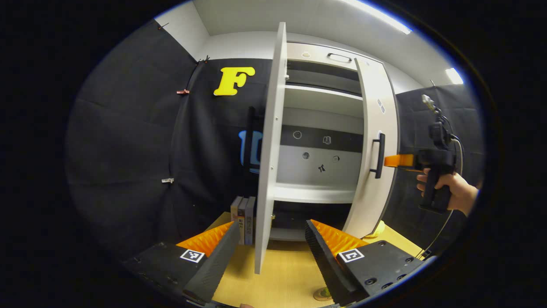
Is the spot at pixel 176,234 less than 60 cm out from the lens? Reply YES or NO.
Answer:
NO
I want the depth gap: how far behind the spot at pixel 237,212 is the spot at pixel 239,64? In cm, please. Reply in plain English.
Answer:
The front-to-back separation from the spot at pixel 237,212 back to the spot at pixel 239,64 is 36.5 cm.
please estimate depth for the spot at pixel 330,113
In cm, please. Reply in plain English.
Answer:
From the lens, the spot at pixel 330,113 is about 73.0 cm away.
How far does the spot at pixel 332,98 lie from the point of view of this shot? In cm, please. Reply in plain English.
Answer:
The spot at pixel 332,98 is at a depth of 53.2 cm.
